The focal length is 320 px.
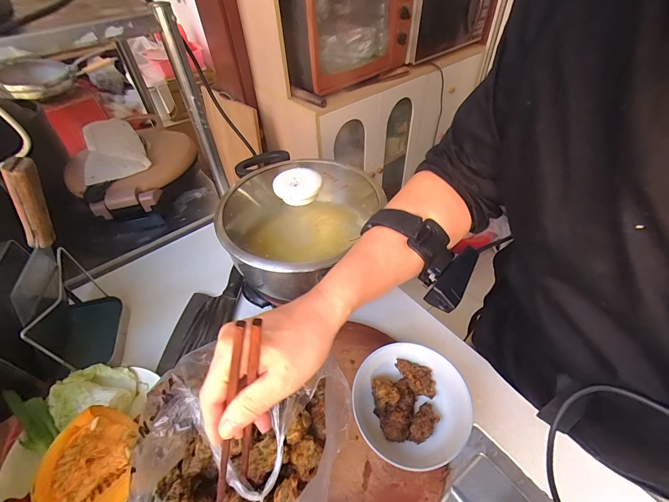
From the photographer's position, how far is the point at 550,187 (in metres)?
0.225

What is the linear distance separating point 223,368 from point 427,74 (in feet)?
4.545

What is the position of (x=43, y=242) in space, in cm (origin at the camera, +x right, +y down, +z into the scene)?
(-35.5, -1.0, 38.4)

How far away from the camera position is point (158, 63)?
1.310 meters

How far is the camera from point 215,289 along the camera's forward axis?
60.5cm

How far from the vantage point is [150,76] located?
1.368 metres

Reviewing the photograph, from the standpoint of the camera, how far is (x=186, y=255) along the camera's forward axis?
2.107 feet

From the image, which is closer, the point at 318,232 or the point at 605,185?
the point at 605,185

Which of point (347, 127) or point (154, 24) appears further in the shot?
point (347, 127)

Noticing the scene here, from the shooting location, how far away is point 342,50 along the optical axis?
3.573 feet

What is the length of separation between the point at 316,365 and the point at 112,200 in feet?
1.968

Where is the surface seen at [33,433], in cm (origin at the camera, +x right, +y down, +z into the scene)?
(-36.8, 22.4, 38.6)

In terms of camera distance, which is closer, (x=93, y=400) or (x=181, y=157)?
(x=93, y=400)

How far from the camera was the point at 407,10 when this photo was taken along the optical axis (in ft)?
3.536

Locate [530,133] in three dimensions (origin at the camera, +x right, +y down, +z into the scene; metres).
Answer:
(0.140, -0.084, 0.225)

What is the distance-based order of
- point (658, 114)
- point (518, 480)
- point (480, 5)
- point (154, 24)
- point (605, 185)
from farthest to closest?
1. point (480, 5)
2. point (154, 24)
3. point (518, 480)
4. point (605, 185)
5. point (658, 114)

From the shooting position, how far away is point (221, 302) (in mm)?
552

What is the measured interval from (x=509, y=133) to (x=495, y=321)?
0.281 m

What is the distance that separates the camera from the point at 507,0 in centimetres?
140.3

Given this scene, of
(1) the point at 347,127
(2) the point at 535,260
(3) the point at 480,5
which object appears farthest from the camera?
(3) the point at 480,5

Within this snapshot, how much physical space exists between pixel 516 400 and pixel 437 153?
35.1cm

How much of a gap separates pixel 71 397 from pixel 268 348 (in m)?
0.355

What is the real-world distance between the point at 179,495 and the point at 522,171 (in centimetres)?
43.8
